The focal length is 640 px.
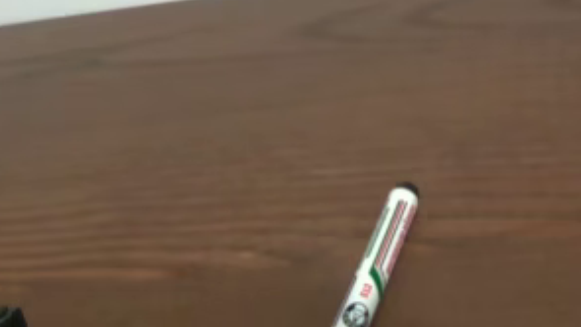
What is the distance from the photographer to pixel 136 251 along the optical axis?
0.349 metres

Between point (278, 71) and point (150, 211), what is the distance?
15.6 centimetres

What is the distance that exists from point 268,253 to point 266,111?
133 mm

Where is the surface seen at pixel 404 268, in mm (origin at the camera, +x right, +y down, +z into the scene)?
(55, 50, 307)

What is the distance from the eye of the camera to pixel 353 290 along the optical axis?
0.928ft

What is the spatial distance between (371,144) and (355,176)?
0.030 meters

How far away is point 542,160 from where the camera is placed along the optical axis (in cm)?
34.9

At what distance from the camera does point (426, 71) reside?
1.440ft

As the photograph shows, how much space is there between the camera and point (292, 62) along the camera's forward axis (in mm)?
484

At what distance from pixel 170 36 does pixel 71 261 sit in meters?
0.261

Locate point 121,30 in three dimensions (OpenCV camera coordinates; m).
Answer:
(-0.154, -0.122, 0.586)

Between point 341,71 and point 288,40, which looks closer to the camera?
point 341,71

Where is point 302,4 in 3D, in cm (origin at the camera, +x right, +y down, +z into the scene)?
(1.1, -14.2, 56.2)

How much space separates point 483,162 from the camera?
356mm

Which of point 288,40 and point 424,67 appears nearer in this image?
point 424,67

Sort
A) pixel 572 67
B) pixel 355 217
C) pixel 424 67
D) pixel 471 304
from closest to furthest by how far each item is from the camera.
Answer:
pixel 471 304, pixel 355 217, pixel 572 67, pixel 424 67

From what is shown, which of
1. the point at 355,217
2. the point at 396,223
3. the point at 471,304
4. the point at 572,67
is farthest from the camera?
the point at 572,67

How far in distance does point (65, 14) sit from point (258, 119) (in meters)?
0.304

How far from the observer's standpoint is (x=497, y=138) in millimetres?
370

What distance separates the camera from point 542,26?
46.0 centimetres

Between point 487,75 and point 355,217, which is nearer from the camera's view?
point 355,217

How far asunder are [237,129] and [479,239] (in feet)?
0.590

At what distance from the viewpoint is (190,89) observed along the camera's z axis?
0.478m
